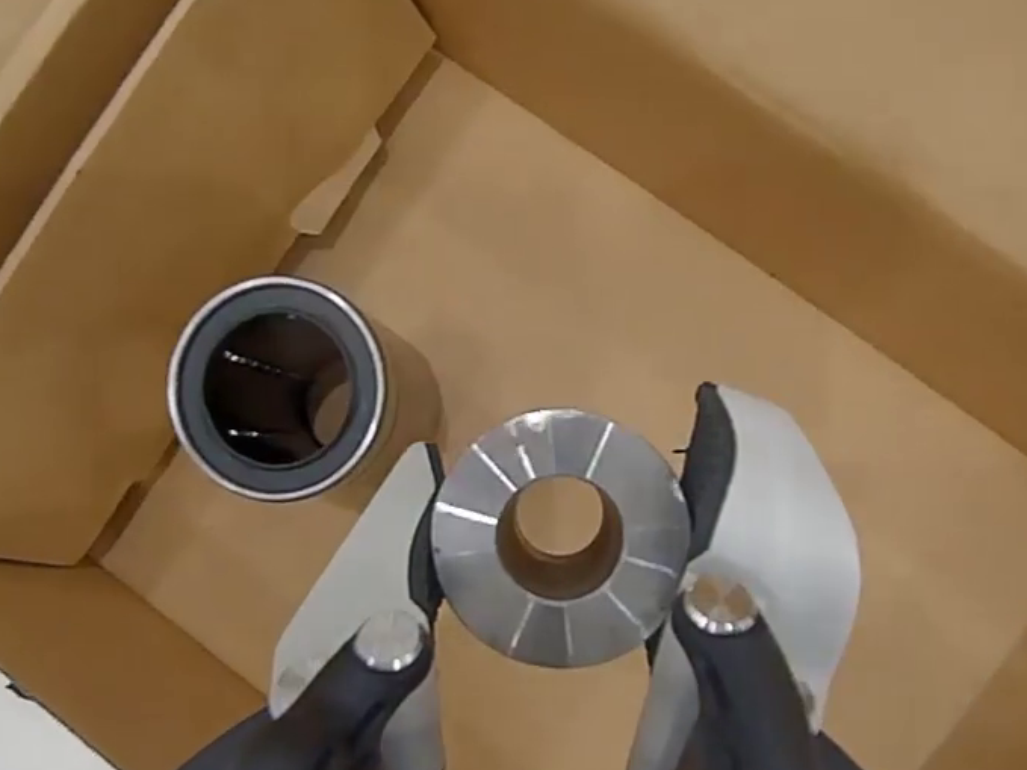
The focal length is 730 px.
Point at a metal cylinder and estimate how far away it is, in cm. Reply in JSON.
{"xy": [292, 397], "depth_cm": 20.2}
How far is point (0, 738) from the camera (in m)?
0.242
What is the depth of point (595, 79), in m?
0.180
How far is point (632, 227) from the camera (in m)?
0.220
